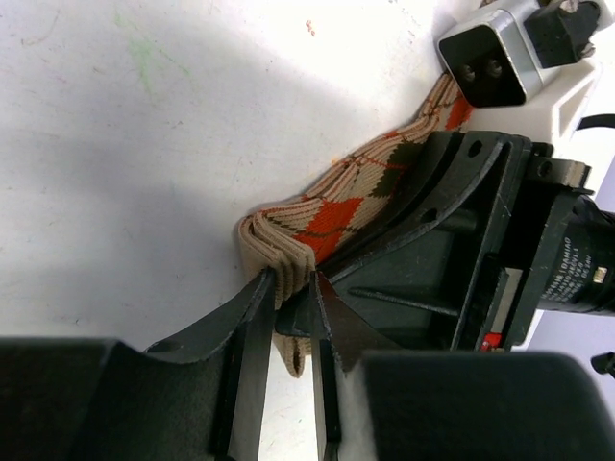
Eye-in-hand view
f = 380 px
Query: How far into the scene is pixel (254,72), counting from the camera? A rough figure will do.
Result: about 132 mm
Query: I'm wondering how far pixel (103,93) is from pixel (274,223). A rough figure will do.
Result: about 76 mm
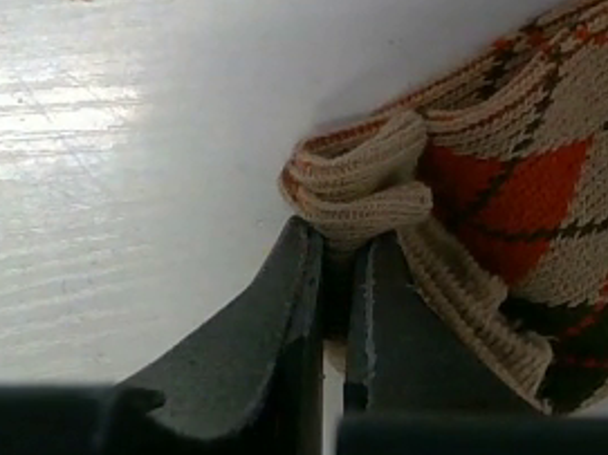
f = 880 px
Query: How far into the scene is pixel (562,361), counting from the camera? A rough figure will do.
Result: about 166 mm
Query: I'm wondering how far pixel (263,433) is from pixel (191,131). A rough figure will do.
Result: about 94 mm
